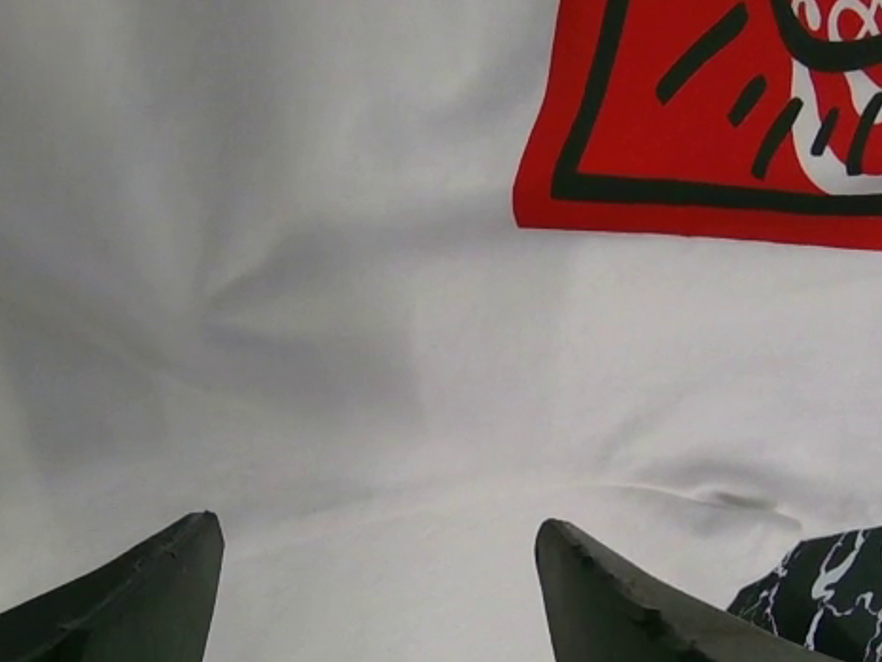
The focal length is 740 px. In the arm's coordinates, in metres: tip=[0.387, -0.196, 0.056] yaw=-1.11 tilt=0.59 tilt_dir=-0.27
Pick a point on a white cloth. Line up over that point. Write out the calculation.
White cloth: at (146, 250)
Where the gripper would land: (310, 448)
Offset right in the image ≈ -0.034 m
Offset up in the image ≈ 0.051 m
Image right, in the arm's axes = (cos(yaw), sin(yaw)) = (cos(-1.11), sin(-1.11)) = (0.445, -0.896)
Image up, in the arm's axes = (-sin(yaw), cos(yaw)) = (0.896, 0.445)
Move = offset right × image right + offset up × image up = -0.034 × (0.445, -0.896) + 0.051 × (0.896, 0.445) = (0.031, 0.053) m
New position = tip + move = (0.387, -0.196) + (0.031, 0.053) = (0.418, -0.143) m
Distance to move = √(0.031² + 0.053²) = 0.061 m
Already lined up (within 0.02 m)? 0.061 ≥ 0.02, so no
